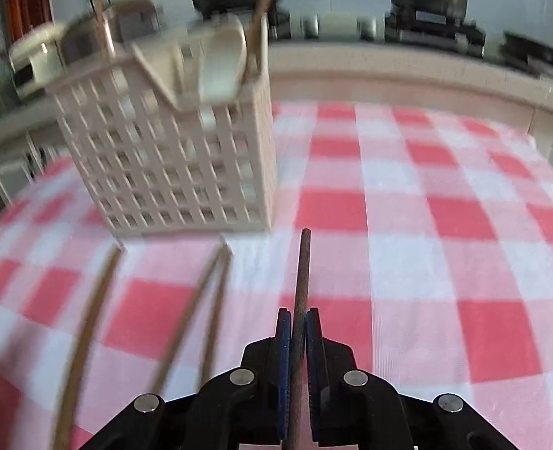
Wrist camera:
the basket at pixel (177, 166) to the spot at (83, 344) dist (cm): 13.8
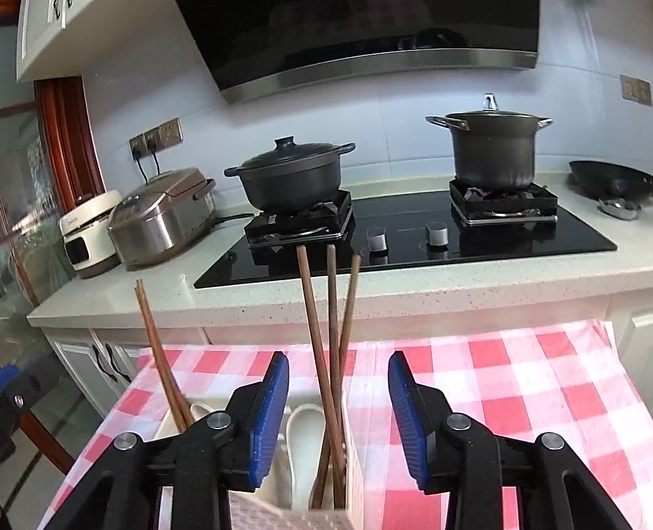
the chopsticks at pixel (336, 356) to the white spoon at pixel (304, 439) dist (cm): 7.9
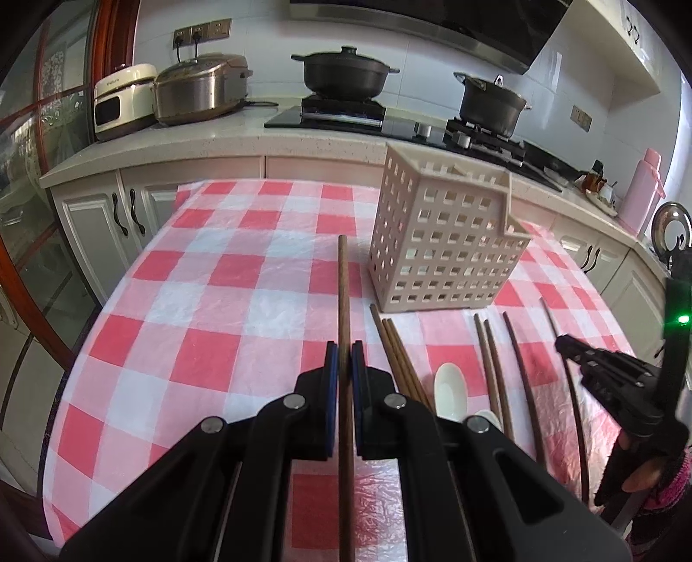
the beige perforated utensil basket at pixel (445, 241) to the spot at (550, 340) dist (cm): 21.4
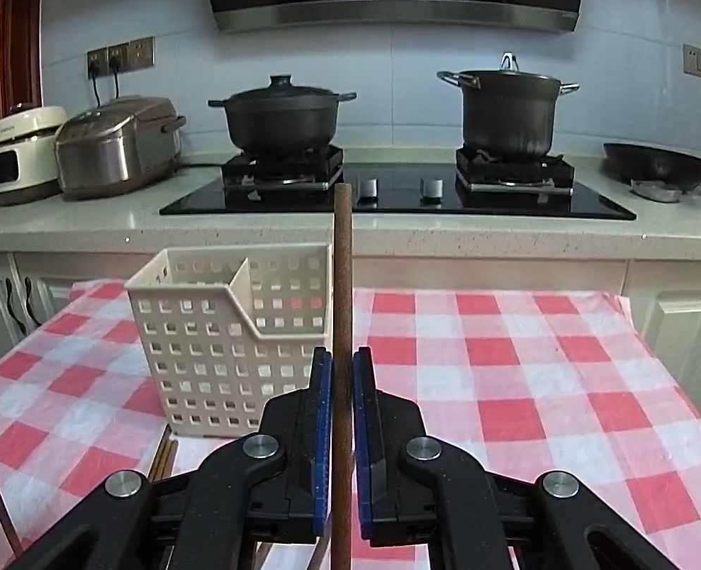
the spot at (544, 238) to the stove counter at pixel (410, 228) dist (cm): 18.8
